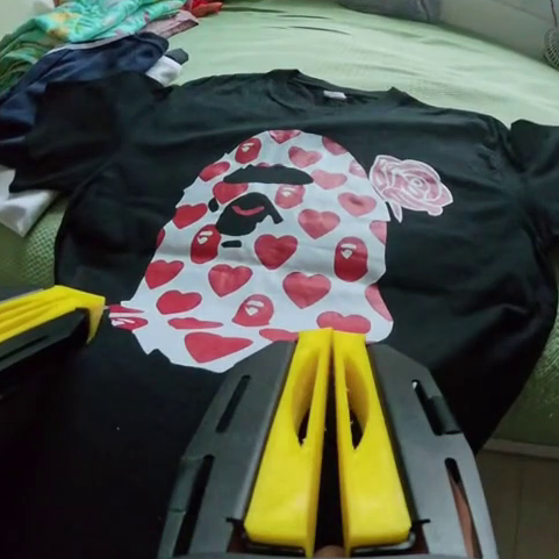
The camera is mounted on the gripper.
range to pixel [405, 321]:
24.2cm
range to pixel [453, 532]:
4.4cm
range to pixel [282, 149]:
37.8cm
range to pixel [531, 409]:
22.4cm
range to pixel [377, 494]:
5.6cm
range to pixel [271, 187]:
33.9cm
